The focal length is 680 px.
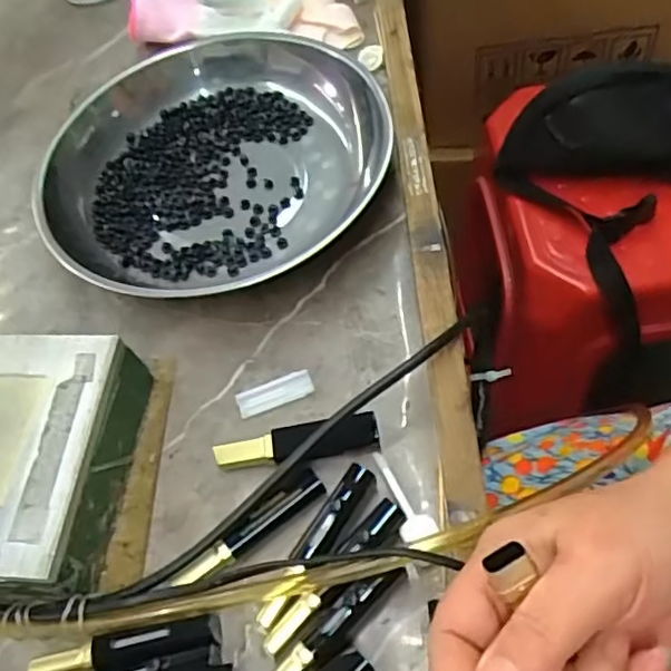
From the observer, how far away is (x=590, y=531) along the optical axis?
224 millimetres

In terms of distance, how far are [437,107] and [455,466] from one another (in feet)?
2.10

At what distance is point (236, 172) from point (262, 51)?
0.263 feet

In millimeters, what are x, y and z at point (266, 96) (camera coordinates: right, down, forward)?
(-50, -173, 493)

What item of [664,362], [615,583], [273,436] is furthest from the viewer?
[664,362]

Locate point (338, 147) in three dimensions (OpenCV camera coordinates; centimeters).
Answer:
(0.2, -12.5, 45.2)

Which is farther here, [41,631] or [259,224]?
[259,224]

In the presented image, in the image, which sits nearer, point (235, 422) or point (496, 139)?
point (235, 422)

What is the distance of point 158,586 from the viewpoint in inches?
12.14

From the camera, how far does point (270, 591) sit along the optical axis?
0.29 meters

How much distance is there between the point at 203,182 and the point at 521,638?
351 mm

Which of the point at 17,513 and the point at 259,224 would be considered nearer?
the point at 17,513

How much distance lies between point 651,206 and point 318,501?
16.79 inches

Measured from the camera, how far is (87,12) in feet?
2.00

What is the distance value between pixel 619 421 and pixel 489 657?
246 mm

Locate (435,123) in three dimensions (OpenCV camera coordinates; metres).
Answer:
(0.127, -0.270, 0.864)

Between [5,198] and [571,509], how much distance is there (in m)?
0.44

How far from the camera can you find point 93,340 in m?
0.35

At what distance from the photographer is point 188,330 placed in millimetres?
406

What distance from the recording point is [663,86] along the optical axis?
595 millimetres

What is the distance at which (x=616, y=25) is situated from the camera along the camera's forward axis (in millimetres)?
744

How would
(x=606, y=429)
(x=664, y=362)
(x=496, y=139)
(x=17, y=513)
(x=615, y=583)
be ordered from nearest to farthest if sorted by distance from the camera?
(x=615, y=583) < (x=17, y=513) < (x=606, y=429) < (x=664, y=362) < (x=496, y=139)

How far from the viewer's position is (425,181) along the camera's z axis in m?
0.40
